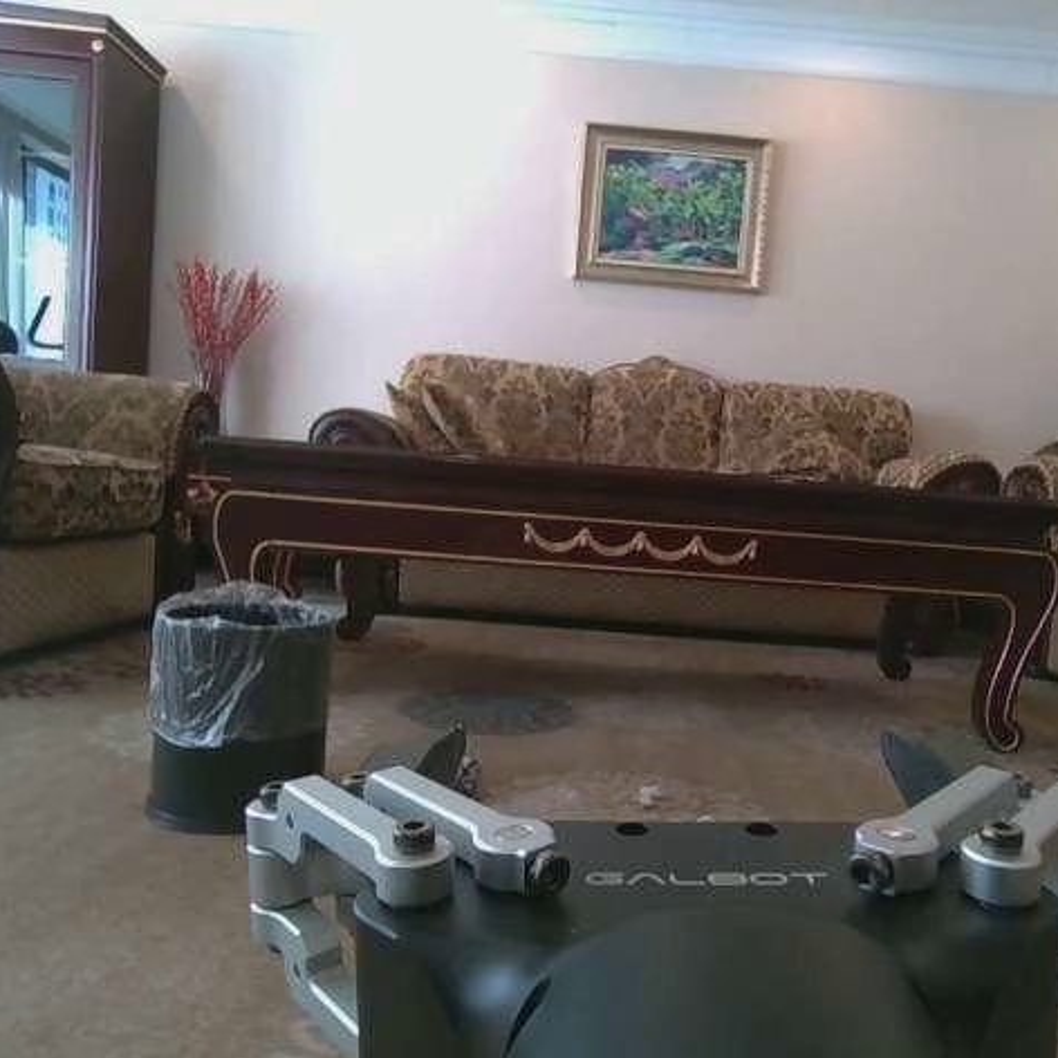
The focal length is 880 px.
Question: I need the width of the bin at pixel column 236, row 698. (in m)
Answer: Around 0.220 meters

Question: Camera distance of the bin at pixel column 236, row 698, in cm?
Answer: Around 106.6 centimeters

